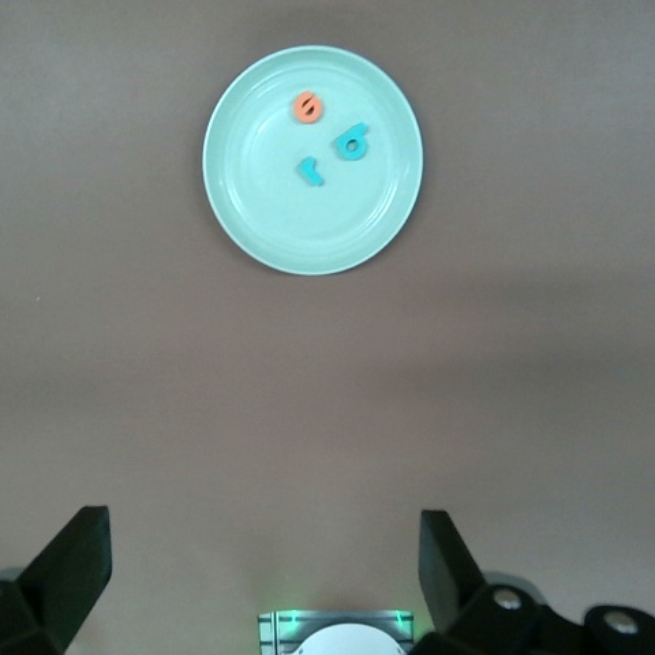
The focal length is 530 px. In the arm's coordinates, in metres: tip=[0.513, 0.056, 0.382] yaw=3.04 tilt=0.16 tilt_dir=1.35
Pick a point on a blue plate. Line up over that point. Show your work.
Blue plate: pixel (303, 228)
Where the gripper would land: (297, 283)
Gap right in the image ~ 0.006 m
Gap up in the image ~ 0.055 m
Image right, in the arm's axes = (cos(yaw), sin(yaw)) = (cos(3.04), sin(3.04)) = (-0.995, 0.101)
Image up, in the arm's axes = (-sin(yaw), cos(yaw)) = (-0.101, -0.995)
Move = gap right * image right + gap up * image up = 0.006 * (-0.995, 0.101) + 0.055 * (-0.101, -0.995) = (-0.012, -0.054) m
New position = tip + move = (0.513, 0.056) + (-0.012, -0.054) = (0.501, 0.002) m
Distance to move = sqrt((-0.012)**2 + (-0.054)**2) = 0.055 m
Lined up before moving (within 0.02 m)? 0.055 >= 0.02, so no
